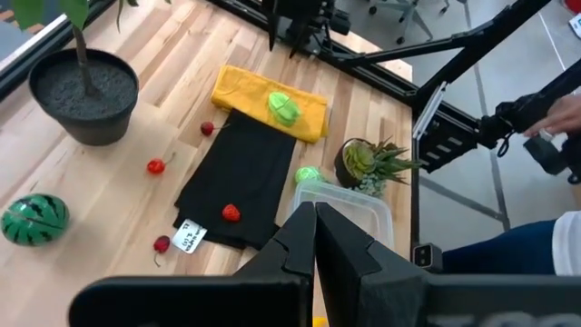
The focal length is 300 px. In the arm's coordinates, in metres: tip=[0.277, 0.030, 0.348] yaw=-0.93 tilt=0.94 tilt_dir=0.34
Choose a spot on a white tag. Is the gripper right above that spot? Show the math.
White tag: at (188, 236)
Going straight down, the gripper lands at: (201, 305)
Error right in the picture ≈ -0.033 m
Error up in the picture ≈ 0.092 m
Picture right, in the arm's axes = (cos(yaw), sin(yaw)) = (cos(-0.93), sin(-0.93)) = (0.598, -0.802)
Picture up, in the arm's axes = (-sin(yaw), cos(yaw)) = (0.802, 0.598)
Move = error right × picture right + error up × picture up = -0.033 × (0.598, -0.802) + 0.092 × (0.802, 0.598) = (0.054, 0.081) m
New position = tip + move = (0.277, 0.030) + (0.054, 0.081) = (0.331, 0.111) m
Distance to move = √(0.054² + 0.081²) = 0.097 m
Lined up (within 0.02 m)? 0.097 ≥ 0.02, so no
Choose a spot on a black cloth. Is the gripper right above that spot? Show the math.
Black cloth: at (239, 177)
Going straight down, the gripper lands at: (201, 305)
Error right in the picture ≈ 0.031 m
Error up in the picture ≈ 0.201 m
Picture right, in the arm's axes = (cos(yaw), sin(yaw)) = (cos(-0.93), sin(-0.93)) = (0.598, -0.802)
Picture up, in the arm's axes = (-sin(yaw), cos(yaw)) = (0.802, 0.598)
Move = error right × picture right + error up × picture up = 0.031 × (0.598, -0.802) + 0.201 × (0.802, 0.598) = (0.180, 0.095) m
New position = tip + move = (0.277, 0.030) + (0.180, 0.095) = (0.457, 0.125) m
Distance to move = √(0.180² + 0.095²) = 0.204 m
Lined up (within 0.02 m)? 0.204 ≥ 0.02, so no
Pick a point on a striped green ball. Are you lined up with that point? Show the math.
Striped green ball: at (34, 217)
Going straight down, the gripper lands at: (201, 305)
Error right in the picture ≈ -0.203 m
Error up in the picture ≈ 0.078 m
Picture right, in the arm's axes = (cos(yaw), sin(yaw)) = (cos(-0.93), sin(-0.93)) = (0.598, -0.802)
Picture up, in the arm's axes = (-sin(yaw), cos(yaw)) = (0.802, 0.598)
Move = error right × picture right + error up × picture up = -0.203 × (0.598, -0.802) + 0.078 × (0.802, 0.598) = (-0.059, 0.209) m
New position = tip + move = (0.277, 0.030) + (-0.059, 0.209) = (0.218, 0.239) m
Distance to move = √((-0.059)² + 0.209²) = 0.217 m
Lined up (within 0.02 m)? 0.217 ≥ 0.02, so no
